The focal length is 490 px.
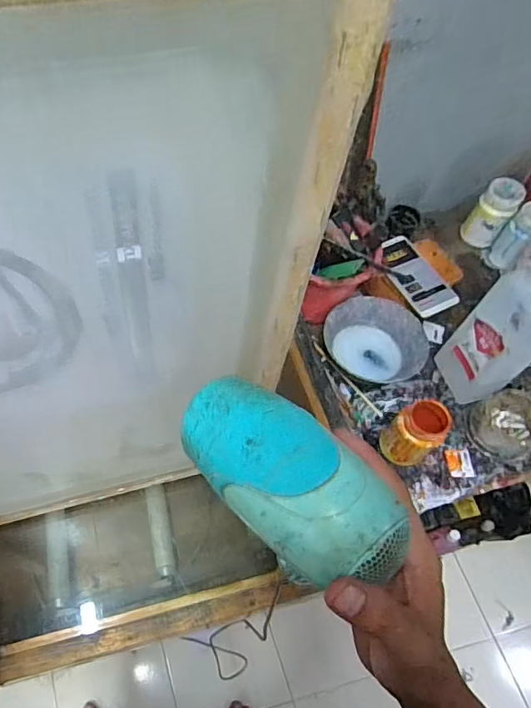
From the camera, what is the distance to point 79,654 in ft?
1.347

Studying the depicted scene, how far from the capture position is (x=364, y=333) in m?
0.854

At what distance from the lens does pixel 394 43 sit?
2.881 ft

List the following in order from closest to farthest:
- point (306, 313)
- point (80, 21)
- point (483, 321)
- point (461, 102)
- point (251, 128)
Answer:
point (80, 21) < point (251, 128) < point (483, 321) < point (306, 313) < point (461, 102)

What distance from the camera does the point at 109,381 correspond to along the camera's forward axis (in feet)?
1.121

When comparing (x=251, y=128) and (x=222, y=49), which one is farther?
(x=251, y=128)

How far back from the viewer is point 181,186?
0.812 feet

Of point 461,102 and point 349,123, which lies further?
point 461,102

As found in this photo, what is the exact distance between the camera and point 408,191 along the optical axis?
115.0 cm

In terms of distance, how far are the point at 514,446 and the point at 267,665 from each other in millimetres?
882

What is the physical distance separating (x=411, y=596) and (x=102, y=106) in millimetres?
277

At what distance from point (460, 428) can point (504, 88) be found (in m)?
0.606

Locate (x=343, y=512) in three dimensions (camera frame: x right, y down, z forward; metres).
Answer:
(0.037, 0.079, 0.236)

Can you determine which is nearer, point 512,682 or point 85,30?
point 85,30

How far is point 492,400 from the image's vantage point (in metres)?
0.811

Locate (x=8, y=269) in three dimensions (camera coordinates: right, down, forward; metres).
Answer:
(-0.132, -0.041, 0.244)

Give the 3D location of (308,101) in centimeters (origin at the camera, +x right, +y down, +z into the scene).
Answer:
(1.5, -10.6, 24.3)

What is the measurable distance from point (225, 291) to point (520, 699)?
153.9 cm

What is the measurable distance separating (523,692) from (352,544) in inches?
58.69

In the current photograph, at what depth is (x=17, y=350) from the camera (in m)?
0.284

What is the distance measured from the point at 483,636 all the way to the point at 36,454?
4.815ft

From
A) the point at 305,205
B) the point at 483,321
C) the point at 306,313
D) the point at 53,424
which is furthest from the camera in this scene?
the point at 306,313

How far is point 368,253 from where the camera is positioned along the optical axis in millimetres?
795
